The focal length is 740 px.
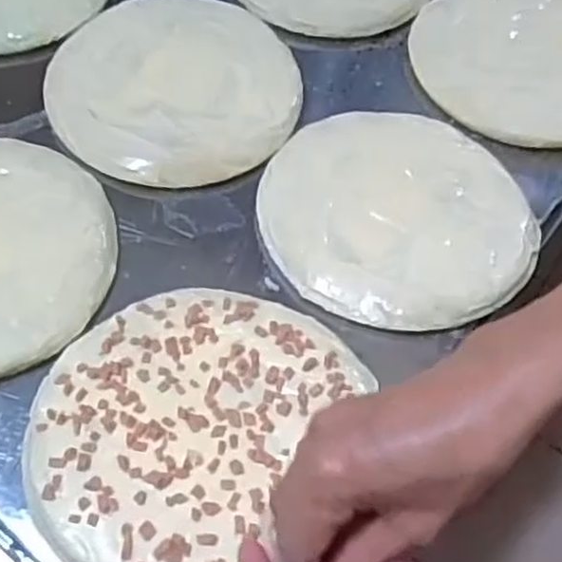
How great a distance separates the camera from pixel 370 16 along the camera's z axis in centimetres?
66.8

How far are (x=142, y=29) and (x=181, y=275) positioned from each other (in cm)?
23.6

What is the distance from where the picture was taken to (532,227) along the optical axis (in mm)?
549

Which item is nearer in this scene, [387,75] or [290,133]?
[290,133]

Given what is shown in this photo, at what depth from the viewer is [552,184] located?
58.6 centimetres

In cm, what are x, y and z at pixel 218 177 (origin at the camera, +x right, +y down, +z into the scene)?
(-4.7, -7.9, 55.7)

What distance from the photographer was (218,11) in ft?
2.123

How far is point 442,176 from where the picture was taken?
0.565 metres

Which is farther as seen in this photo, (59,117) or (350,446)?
(59,117)

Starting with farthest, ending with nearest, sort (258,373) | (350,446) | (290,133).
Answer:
(290,133), (258,373), (350,446)

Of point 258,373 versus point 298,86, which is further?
point 298,86

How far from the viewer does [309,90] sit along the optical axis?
617 mm

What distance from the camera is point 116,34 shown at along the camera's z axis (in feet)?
2.022

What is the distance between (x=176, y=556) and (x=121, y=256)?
211mm

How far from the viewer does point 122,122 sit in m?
0.565

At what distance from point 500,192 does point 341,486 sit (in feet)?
1.127

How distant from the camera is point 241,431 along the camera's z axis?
1.447 feet

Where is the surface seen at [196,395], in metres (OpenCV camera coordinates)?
(-0.052, 0.070, 0.451)

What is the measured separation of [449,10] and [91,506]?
52.5cm

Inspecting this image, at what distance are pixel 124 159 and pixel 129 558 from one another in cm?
29.3

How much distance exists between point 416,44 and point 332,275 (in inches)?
10.11

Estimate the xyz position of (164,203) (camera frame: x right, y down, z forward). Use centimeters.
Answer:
(-8.8, -5.8, 55.0)

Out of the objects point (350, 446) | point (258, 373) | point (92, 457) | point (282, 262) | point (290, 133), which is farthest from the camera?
point (290, 133)
